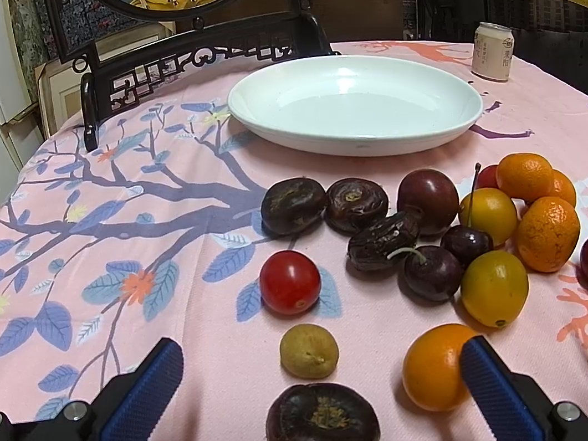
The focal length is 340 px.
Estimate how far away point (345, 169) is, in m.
0.262
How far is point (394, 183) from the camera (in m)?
0.246
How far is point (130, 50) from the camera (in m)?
0.374
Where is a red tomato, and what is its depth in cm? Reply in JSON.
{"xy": [290, 277], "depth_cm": 15.9}
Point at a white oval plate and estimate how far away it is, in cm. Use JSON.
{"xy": [324, 104], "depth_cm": 34.9}
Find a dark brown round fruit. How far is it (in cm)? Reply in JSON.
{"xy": [358, 201], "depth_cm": 20.6}
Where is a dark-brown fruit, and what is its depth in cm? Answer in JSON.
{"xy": [293, 204], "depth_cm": 19.8}
